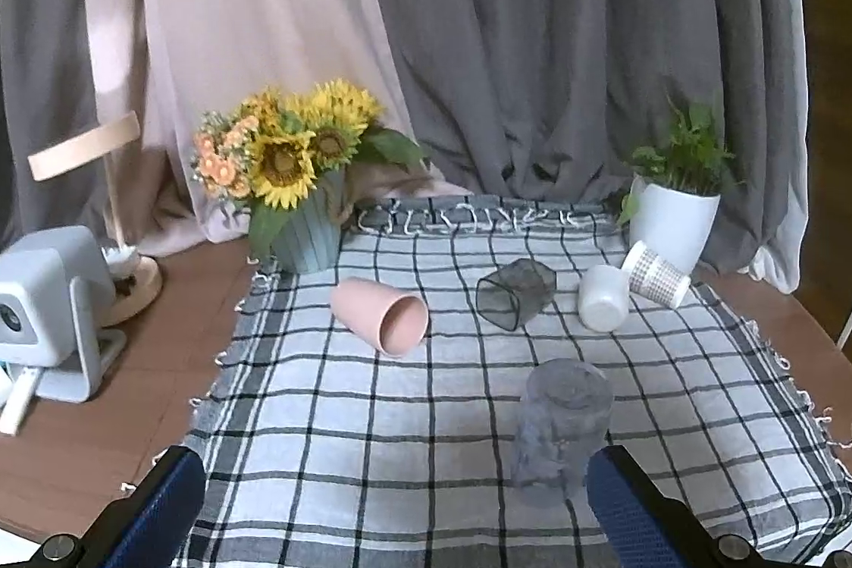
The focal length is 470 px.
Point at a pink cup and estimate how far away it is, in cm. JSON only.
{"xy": [380, 312], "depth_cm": 49.1}
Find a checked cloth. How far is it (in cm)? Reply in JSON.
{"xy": [402, 470], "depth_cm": 40.3}
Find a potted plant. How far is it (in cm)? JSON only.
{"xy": [678, 205], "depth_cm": 54.1}
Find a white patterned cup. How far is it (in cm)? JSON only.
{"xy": [656, 274], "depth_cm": 56.3}
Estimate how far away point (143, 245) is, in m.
0.79
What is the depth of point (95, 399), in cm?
49.0
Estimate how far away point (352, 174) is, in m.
0.73
